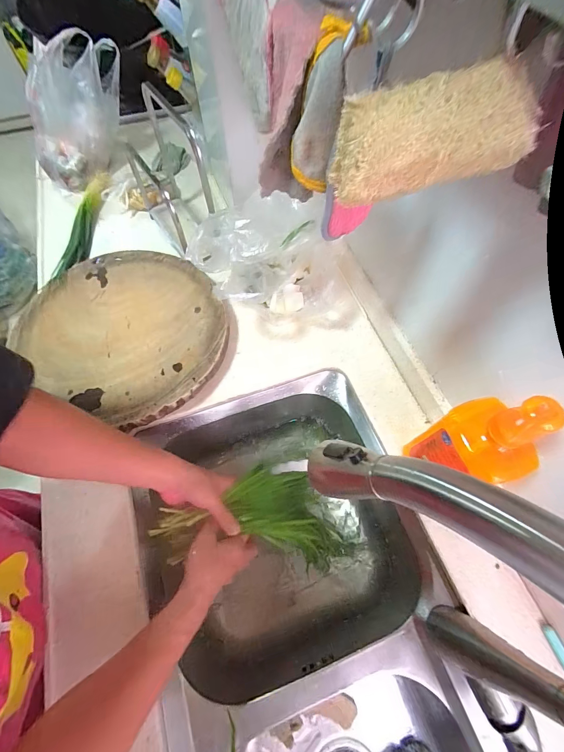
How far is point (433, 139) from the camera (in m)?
0.163
